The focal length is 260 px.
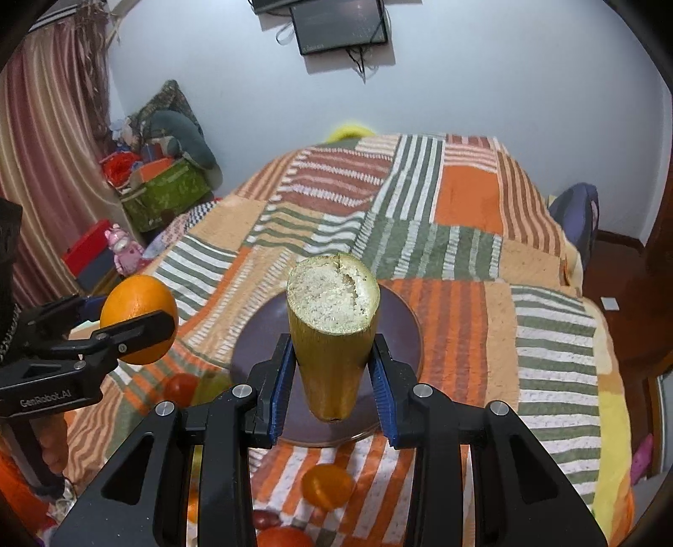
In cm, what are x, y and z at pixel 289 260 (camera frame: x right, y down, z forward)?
(-5.6, -2.7, 37.0)

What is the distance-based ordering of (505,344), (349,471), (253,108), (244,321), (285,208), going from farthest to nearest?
(253,108), (285,208), (244,321), (505,344), (349,471)

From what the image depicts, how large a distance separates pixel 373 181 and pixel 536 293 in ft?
1.123

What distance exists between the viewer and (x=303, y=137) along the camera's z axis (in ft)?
3.971

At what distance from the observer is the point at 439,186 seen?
410 millimetres

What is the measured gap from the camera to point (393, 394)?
7.6 cm

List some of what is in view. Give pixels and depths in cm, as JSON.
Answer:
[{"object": "quilt", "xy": [467, 189], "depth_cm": 39.1}, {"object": "small orange fruit", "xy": [328, 486], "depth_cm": 13.4}, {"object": "red fruit", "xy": [181, 389], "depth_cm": 20.9}, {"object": "plate", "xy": [403, 332], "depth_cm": 23.7}]

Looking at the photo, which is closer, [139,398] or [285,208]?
[139,398]

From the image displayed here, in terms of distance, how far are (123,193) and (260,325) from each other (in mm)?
1574

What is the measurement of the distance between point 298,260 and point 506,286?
0.282 metres

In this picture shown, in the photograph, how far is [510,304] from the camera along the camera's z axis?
23.4 centimetres

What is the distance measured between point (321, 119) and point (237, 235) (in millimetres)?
997

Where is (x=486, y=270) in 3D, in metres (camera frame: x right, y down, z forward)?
(0.227, -0.013, 0.324)

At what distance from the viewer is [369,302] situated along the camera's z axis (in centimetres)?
8.8

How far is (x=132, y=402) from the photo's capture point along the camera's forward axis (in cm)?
21.5

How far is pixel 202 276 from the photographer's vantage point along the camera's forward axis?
1.274 feet

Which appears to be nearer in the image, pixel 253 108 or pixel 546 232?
pixel 546 232

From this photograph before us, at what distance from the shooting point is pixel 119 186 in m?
1.145
